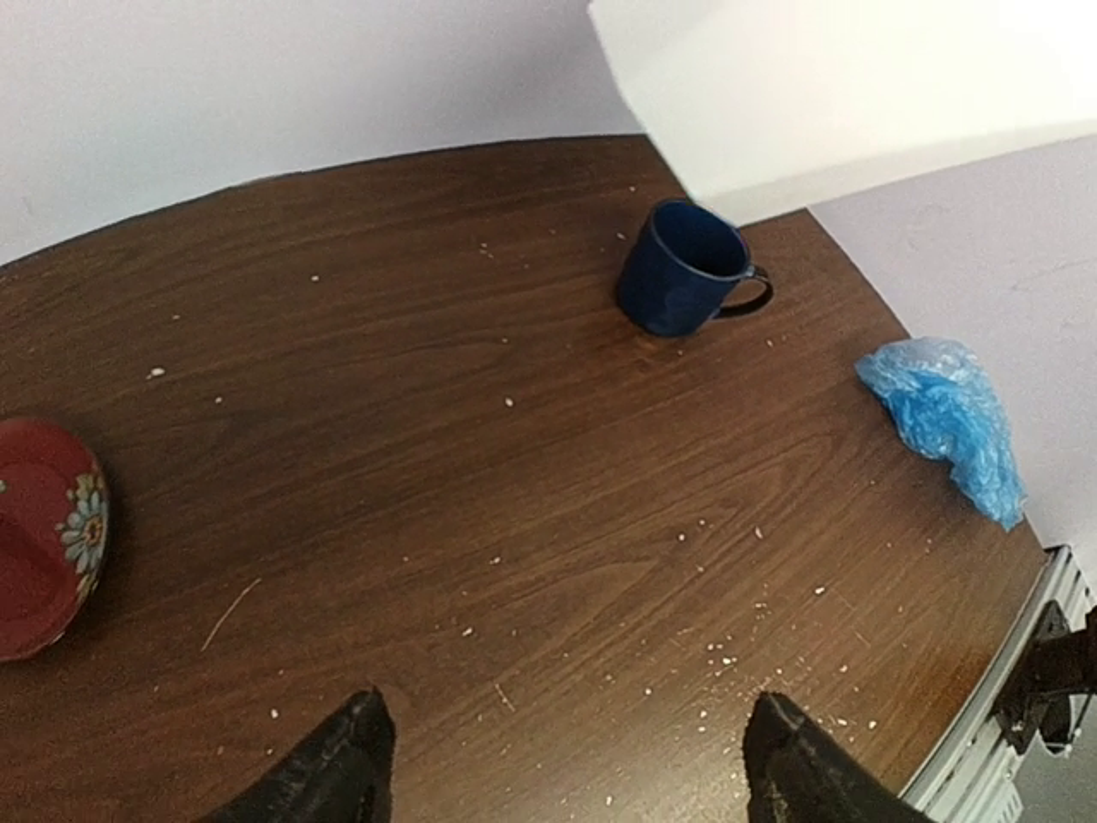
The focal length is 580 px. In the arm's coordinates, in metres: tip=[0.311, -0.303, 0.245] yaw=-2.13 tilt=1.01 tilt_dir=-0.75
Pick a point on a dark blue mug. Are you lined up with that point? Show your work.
Dark blue mug: at (679, 283)
Spot straight below the gripper: (442, 739)
Error right in the image ≈ 0.133 m
Error up in the image ≈ 0.308 m
Image right, in the arm's axes = (cos(yaw), sin(yaw)) = (cos(-2.13), sin(-2.13)) = (-0.531, -0.848)
Image up, in the arm's axes = (-sin(yaw), cos(yaw)) = (0.848, -0.531)
Move = error right × image right + error up × image up = 0.133 × (-0.531, -0.848) + 0.308 × (0.848, -0.531) = (0.191, -0.276) m
Target = tip + move = (0.311, -0.303) + (0.191, -0.276) = (0.502, -0.579) m
Length of the move = √(0.191² + (-0.276)²) = 0.336 m
Lined up (within 0.02 m)? 0.336 ≥ 0.02, so no
